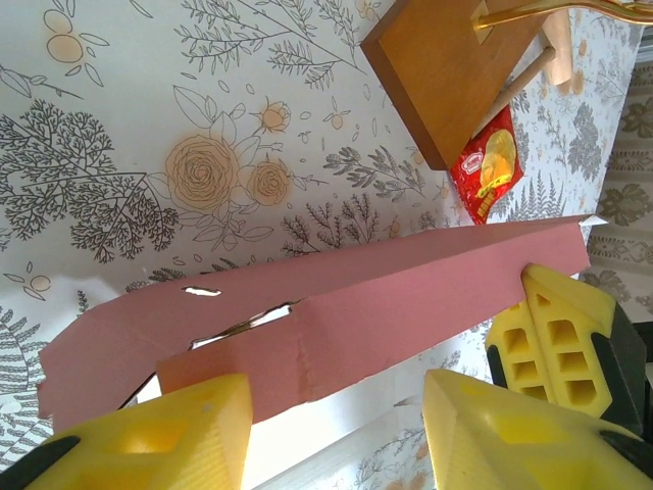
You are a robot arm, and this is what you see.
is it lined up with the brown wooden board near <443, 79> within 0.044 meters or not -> no
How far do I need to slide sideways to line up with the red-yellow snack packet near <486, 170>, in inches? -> right by 5.5 inches
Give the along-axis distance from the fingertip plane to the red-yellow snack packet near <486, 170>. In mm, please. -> 283 millimeters
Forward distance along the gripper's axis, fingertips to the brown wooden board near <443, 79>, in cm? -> 25.2 centimeters
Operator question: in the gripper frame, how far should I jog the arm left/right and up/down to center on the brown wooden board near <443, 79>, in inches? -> right by 3.2 inches; up by 2.2 inches
